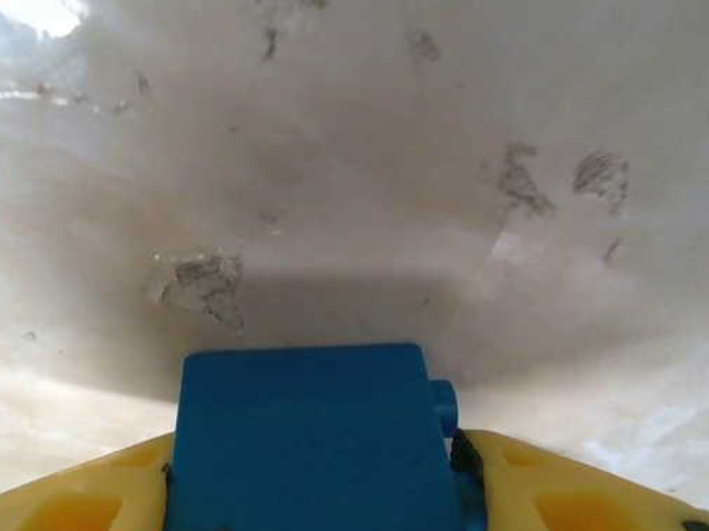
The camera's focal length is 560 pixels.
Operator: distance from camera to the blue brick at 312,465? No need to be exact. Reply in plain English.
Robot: I'd estimate 8 centimetres.
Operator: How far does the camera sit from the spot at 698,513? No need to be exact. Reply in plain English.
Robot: The spot at 698,513 sits about 7 centimetres away.
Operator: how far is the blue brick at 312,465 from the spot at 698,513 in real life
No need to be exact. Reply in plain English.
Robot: Roughly 5 centimetres in a straight line.
